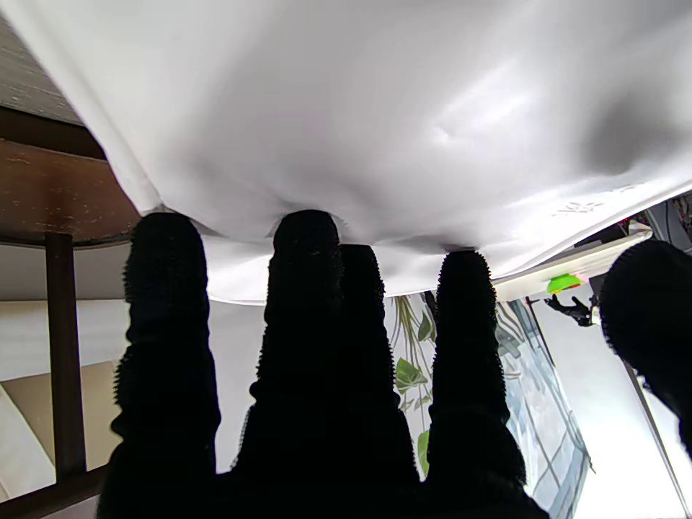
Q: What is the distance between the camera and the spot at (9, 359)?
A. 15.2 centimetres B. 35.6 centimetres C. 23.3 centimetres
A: B.
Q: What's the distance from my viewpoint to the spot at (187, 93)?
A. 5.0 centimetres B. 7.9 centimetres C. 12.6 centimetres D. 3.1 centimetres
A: B.
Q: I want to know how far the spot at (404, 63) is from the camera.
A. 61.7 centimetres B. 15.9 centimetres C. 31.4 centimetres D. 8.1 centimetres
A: D.
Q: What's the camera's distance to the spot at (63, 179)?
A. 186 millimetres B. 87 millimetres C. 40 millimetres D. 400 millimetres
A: A.
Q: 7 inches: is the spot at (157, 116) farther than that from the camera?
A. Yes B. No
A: B.
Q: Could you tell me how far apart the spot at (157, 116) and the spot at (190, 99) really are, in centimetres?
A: 0.9 centimetres.
